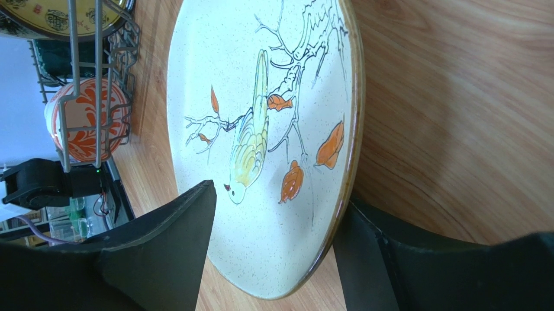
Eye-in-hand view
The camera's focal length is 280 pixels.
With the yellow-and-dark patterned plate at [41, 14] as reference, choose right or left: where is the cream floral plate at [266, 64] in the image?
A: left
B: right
B: right
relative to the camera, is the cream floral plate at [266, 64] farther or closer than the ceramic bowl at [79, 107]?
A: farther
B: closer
B: closer
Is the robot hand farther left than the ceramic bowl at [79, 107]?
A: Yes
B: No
B: No
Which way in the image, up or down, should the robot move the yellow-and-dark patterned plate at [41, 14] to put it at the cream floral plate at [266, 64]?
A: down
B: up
A: down
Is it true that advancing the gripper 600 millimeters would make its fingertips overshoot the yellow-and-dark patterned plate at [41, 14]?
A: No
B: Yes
B: Yes
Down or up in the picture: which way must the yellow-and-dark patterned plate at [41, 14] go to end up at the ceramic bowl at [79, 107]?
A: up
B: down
B: down
